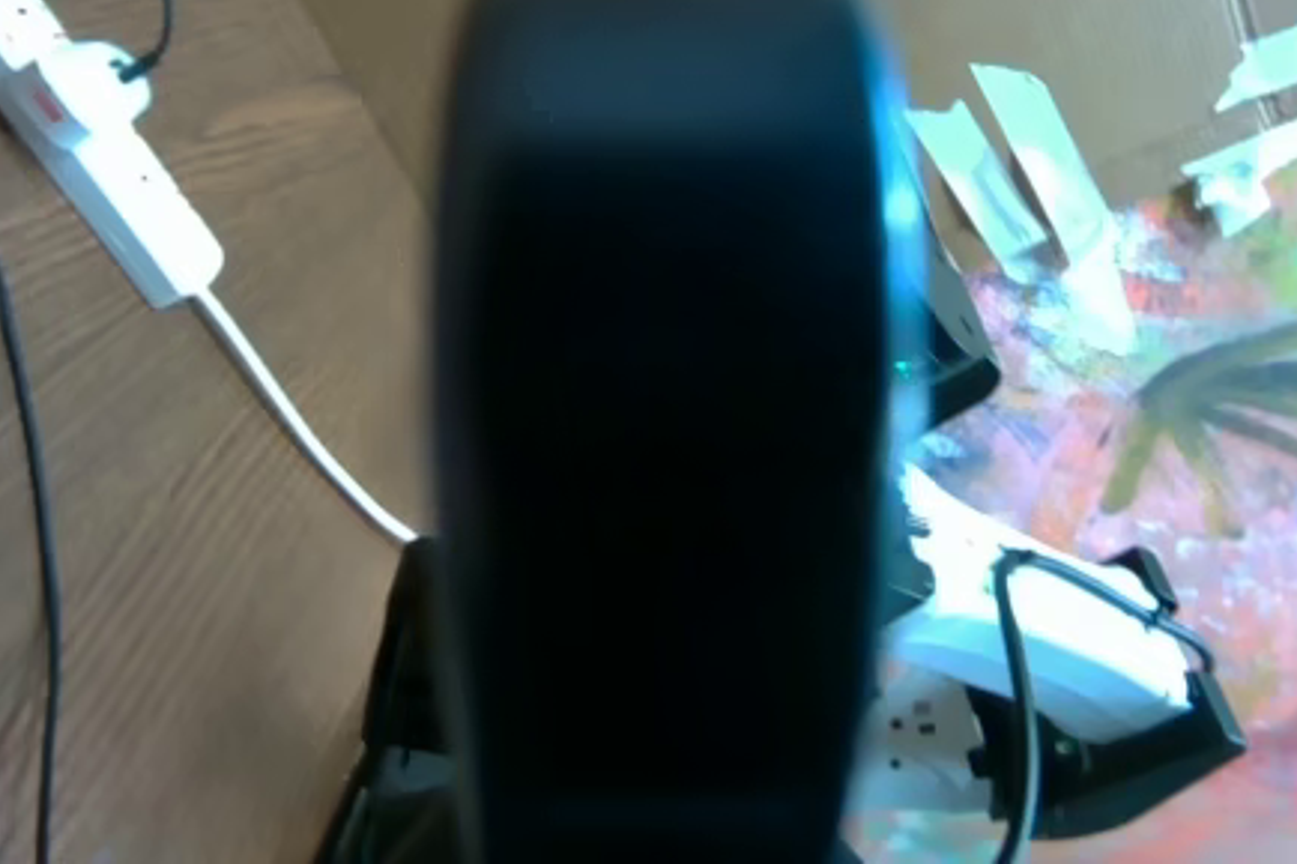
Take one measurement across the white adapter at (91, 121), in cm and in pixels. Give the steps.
True size ≈ 7.0 cm
Endpoints: (41, 160), (143, 81)
Apparent size = √((143 − 41)² + (160 − 81)²) = 129 px
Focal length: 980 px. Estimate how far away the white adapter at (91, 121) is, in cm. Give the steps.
Distance from the camera = focal length × true size ÷ apparent size = 980 × 7.0 ÷ 129 = 53.2 cm
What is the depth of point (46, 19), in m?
0.557
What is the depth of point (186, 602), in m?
0.523
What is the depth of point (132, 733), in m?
0.464
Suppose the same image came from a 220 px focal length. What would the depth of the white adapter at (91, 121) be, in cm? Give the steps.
Distance from the camera = focal length × true size ÷ apparent size = 220 × 7.0 ÷ 129 = 11.9 cm
